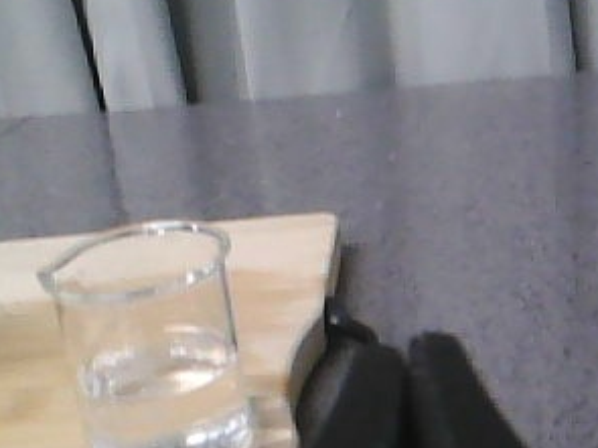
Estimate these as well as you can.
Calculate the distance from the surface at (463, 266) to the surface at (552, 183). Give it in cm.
About 10.8 centimeters.
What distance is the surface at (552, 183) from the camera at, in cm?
About 49.9 centimeters.
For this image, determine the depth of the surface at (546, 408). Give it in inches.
About 12.2 inches.
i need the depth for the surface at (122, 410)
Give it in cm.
About 26.5 centimeters.
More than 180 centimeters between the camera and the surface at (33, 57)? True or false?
False.
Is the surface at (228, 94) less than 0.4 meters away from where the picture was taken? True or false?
False.
